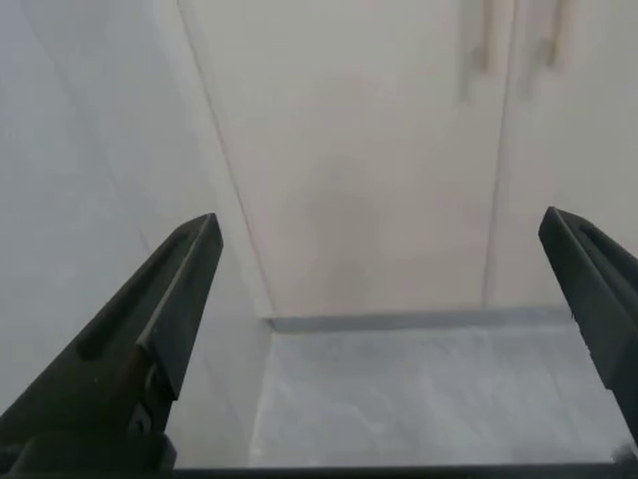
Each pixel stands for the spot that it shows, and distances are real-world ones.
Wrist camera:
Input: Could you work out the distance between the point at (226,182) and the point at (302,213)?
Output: About 12.4 centimeters
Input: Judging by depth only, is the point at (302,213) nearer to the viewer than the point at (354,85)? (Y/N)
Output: N
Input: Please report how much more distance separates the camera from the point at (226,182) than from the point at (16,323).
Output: About 32.4 centimeters
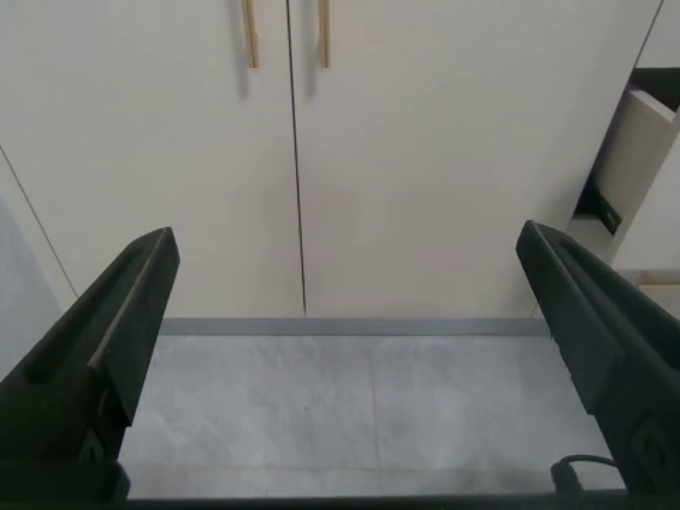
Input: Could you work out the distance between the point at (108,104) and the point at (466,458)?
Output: About 73.6 centimeters
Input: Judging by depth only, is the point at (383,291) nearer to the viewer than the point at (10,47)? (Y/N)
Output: N
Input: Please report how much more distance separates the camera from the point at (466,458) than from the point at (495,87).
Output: About 18.6 centimeters
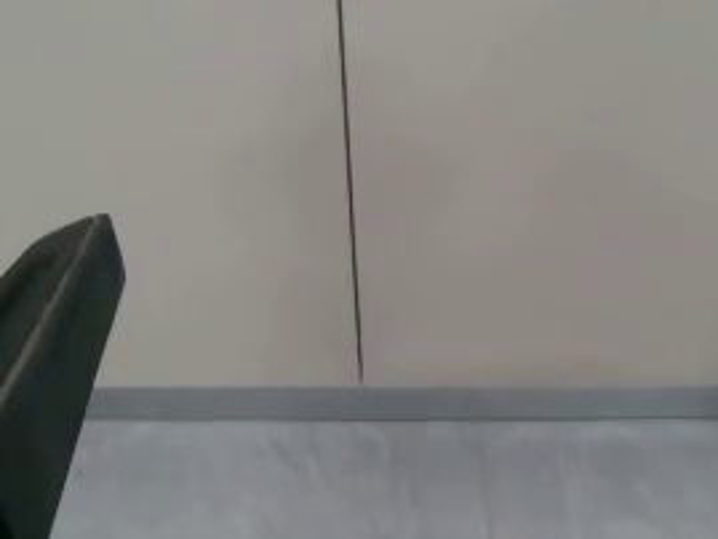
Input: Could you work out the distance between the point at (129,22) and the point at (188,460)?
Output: About 46.8 centimeters
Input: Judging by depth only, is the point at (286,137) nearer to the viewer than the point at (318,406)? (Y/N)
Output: Y
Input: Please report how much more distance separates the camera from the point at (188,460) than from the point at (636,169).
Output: About 23.5 centimeters
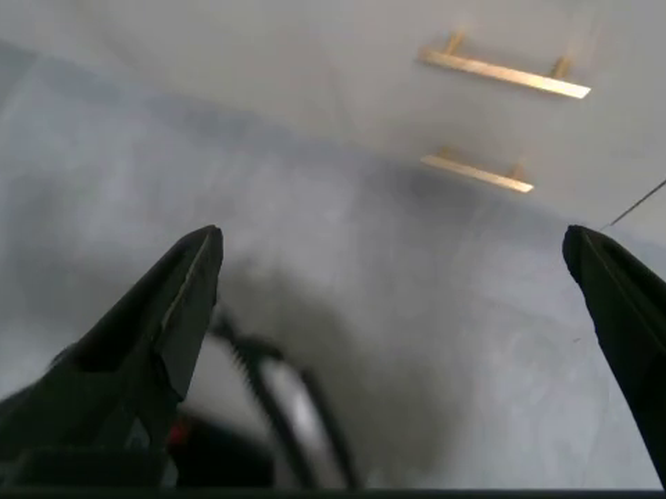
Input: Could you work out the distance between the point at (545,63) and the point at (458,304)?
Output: About 44.0 centimeters
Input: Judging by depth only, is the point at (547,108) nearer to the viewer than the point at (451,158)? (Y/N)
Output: Y
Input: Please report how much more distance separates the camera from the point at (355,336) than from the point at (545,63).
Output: About 38.8 centimeters
